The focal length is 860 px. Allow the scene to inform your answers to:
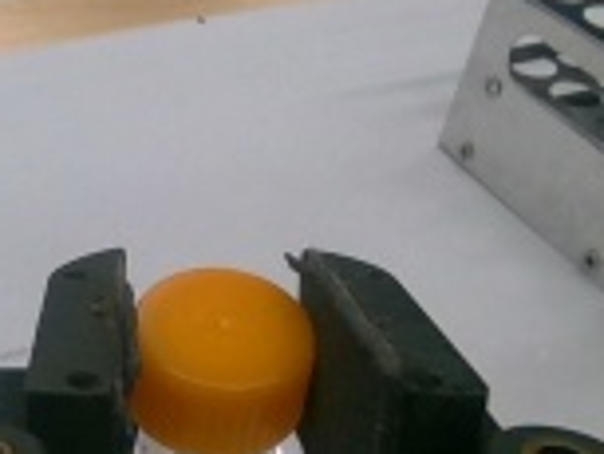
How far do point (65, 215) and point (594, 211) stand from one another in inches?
7.39

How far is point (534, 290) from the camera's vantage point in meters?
0.33

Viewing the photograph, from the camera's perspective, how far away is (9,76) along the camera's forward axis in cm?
37.9

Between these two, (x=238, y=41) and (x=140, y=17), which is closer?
(x=238, y=41)

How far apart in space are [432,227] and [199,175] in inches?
3.60

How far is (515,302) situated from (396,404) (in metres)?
0.25

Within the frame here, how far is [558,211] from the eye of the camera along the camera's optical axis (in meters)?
0.34

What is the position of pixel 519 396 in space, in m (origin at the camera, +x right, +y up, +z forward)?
(0.066, -0.053, 0.281)

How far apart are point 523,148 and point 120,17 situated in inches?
9.39

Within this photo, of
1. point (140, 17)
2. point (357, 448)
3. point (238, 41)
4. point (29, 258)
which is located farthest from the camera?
point (140, 17)

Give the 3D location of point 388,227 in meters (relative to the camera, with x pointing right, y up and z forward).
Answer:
(0.031, -0.001, 0.339)

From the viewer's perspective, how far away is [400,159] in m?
0.38

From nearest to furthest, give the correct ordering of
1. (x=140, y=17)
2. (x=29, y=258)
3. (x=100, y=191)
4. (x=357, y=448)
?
(x=357, y=448) → (x=29, y=258) → (x=100, y=191) → (x=140, y=17)

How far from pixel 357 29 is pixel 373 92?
0.06 metres

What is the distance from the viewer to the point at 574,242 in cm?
33.8

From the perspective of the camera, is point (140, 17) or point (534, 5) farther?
point (140, 17)

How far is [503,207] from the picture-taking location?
36.1cm

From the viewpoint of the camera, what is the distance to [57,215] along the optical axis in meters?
0.31

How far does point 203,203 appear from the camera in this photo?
33.1 centimetres

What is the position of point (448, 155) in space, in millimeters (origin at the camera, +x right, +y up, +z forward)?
(59, 29, 384)

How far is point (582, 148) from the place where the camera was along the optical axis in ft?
1.07

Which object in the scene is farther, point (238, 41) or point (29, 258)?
point (238, 41)
